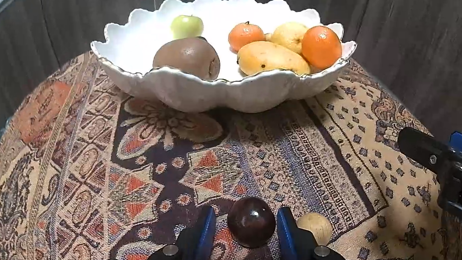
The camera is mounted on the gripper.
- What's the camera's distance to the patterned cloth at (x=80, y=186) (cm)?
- 12.2 cm.
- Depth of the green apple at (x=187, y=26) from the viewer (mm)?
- Around 222 mm.
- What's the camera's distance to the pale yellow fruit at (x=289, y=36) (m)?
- The camera is 0.191 m from the pale yellow fruit at (x=289, y=36).
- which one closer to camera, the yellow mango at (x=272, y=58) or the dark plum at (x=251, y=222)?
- The dark plum is closer to the camera.
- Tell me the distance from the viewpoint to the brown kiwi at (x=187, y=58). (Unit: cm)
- The depth is 14.8 cm.
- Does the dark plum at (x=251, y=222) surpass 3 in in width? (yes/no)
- No
